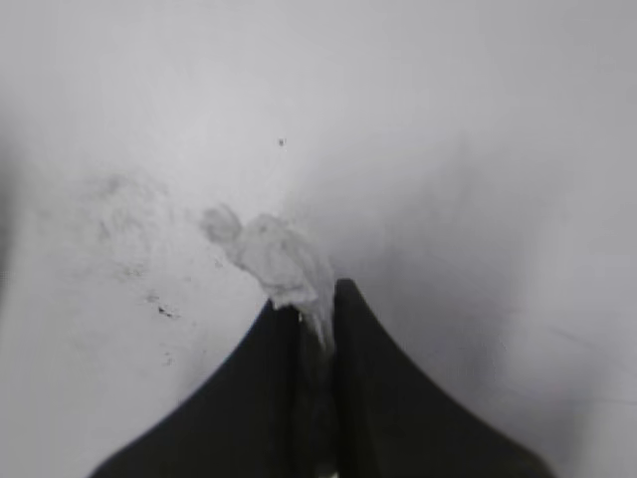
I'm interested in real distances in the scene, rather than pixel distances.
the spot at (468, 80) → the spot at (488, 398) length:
4 inches
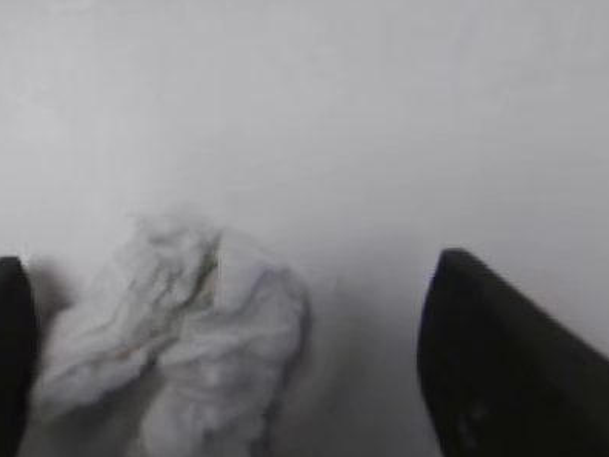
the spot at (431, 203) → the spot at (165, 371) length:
2 inches
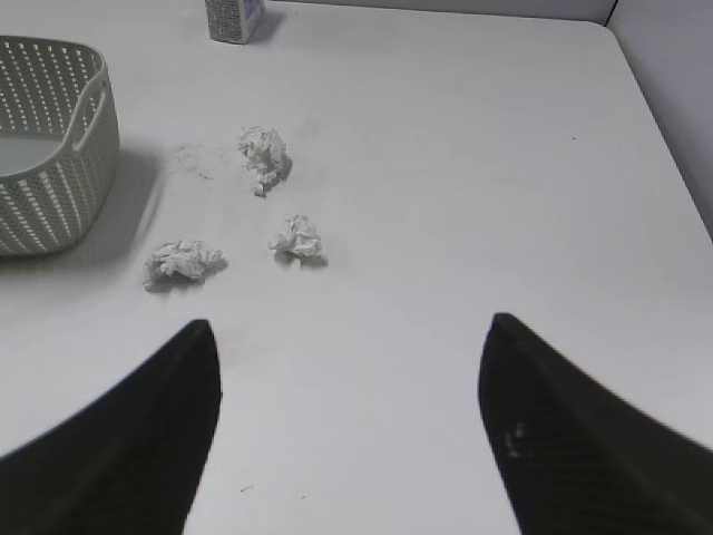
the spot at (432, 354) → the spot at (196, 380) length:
10 inches
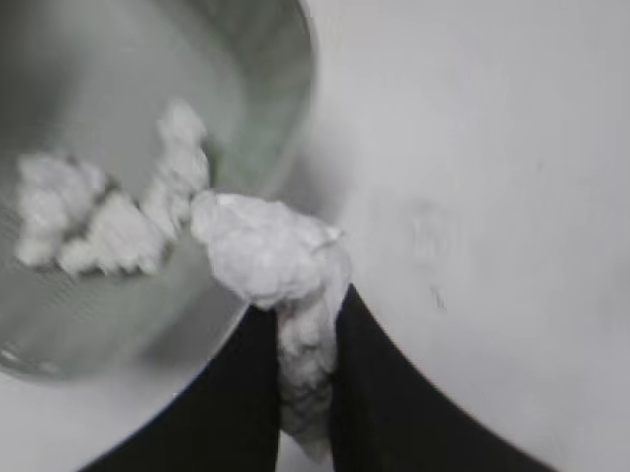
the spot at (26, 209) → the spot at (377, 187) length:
6 inches
